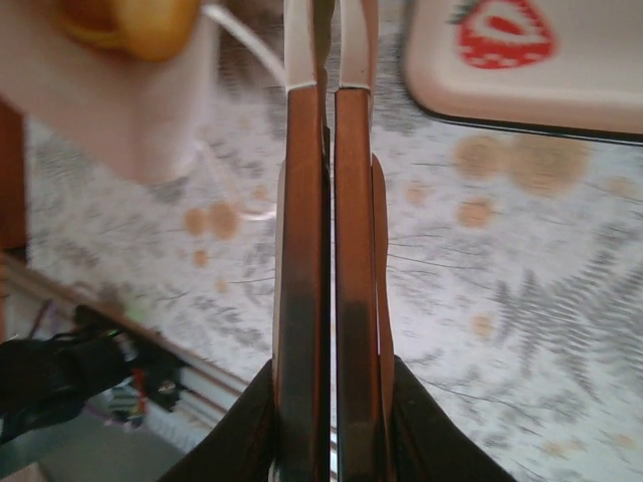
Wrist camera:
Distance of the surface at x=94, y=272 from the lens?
About 510mm from the camera.
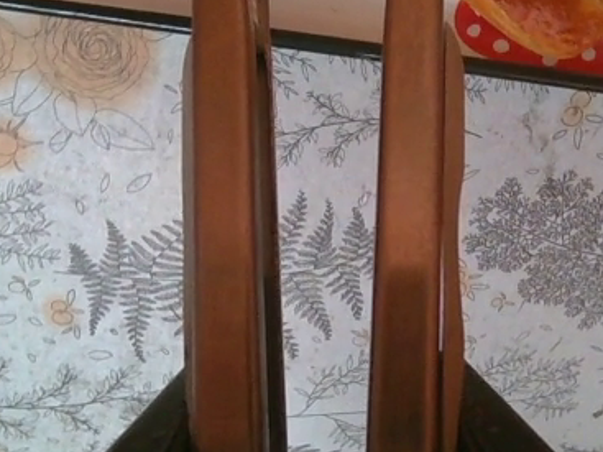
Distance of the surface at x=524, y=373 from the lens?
About 345mm from the camera.
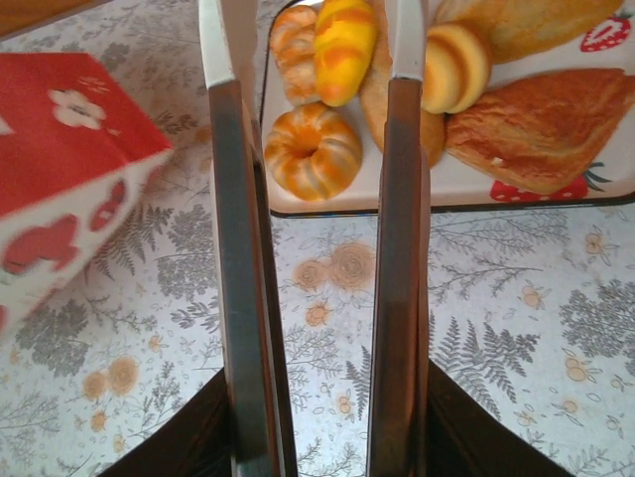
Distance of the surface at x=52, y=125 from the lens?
About 272mm from the camera.
